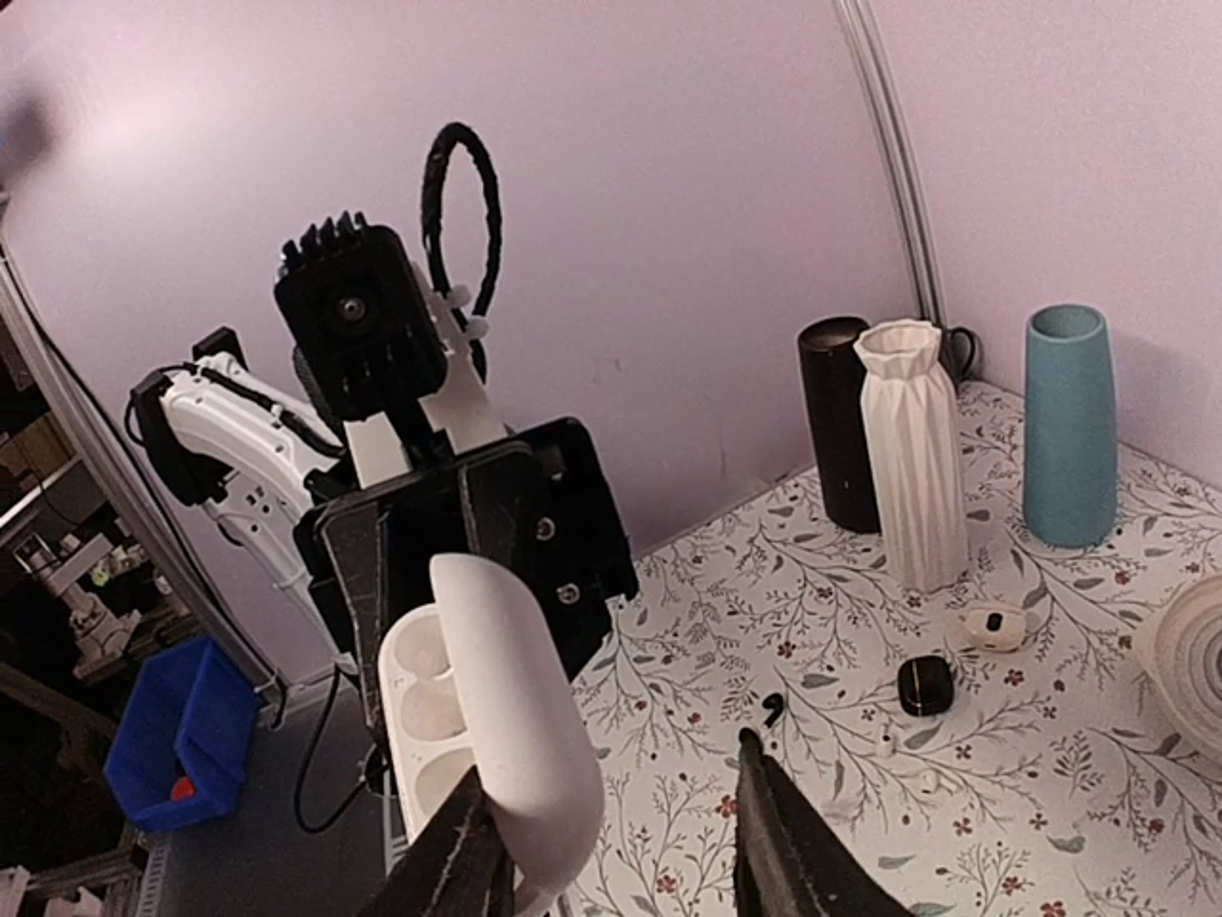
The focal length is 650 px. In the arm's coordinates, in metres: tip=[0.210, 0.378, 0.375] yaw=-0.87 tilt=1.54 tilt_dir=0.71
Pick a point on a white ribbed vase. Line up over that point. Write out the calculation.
White ribbed vase: pixel (909, 392)
Going straight down, the gripper lands at: (621, 789)
Gap right in the picture ≈ 0.183 m
Gap up in the picture ≈ 0.366 m
Picture right, in the arm's axes = (cos(yaw), sin(yaw)) = (cos(-0.87), sin(-0.87)) = (0.645, -0.764)
Picture up, in the arm's axes = (-sin(yaw), cos(yaw)) = (0.764, 0.645)
Move = gap right × picture right + gap up × picture up = 0.183 × (0.645, -0.764) + 0.366 × (0.764, 0.645) = (0.398, 0.096) m
Goal = tip + move = (0.210, 0.378) + (0.398, 0.096) = (0.608, 0.474) m
Length of the move = √(0.398² + 0.096²) = 0.409 m
Lined up already (within 0.02 m)? 0.409 ≥ 0.02, so no
